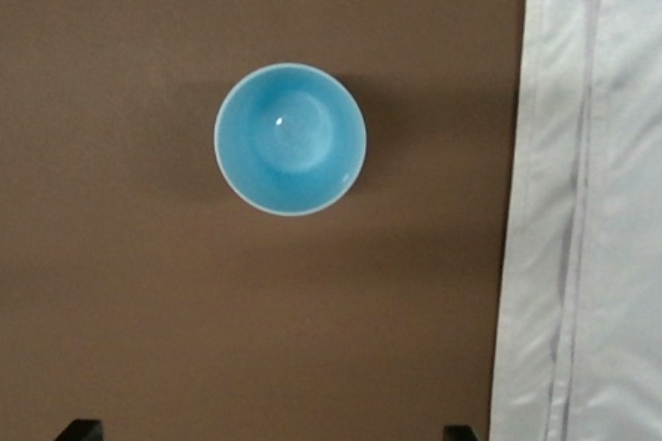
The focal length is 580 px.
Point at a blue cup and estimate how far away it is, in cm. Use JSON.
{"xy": [291, 139], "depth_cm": 36.6}
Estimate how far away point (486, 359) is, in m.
0.408
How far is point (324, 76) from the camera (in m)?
0.290
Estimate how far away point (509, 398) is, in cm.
41.3
